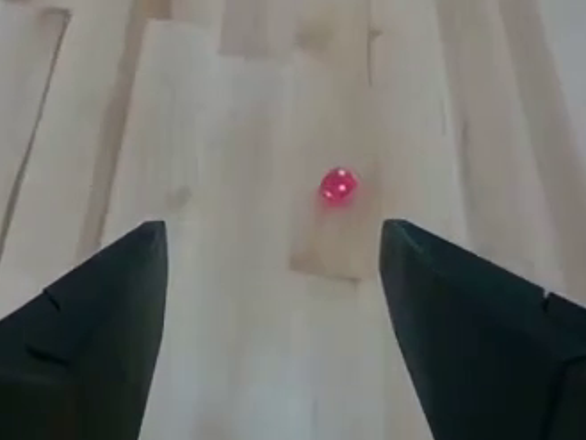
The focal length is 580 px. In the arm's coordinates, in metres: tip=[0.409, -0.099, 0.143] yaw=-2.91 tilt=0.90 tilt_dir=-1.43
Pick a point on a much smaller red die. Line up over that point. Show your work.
Much smaller red die: pixel (339, 186)
Where the gripper would land: (209, 377)
Gap right in the picture ~ 0.062 m
Gap up in the picture ~ 0.088 m
Picture right, in the arm's axes = (cos(yaw), sin(yaw)) = (cos(-2.91), sin(-2.91)) = (-0.973, -0.230)
Picture up, in the arm's axes = (-sin(yaw), cos(yaw)) = (0.230, -0.973)
Move = gap right * picture right + gap up * picture up = 0.062 * (-0.973, -0.230) + 0.088 * (0.230, -0.973) = (-0.040, -0.100) m
New position = tip + move = (0.409, -0.099) + (-0.040, -0.100) = (0.369, -0.199) m
Distance to move = sqrt((-0.040)**2 + (-0.100)**2) = 0.108 m
Already lined up (within 0.02 m)? 0.108 >= 0.02, so no
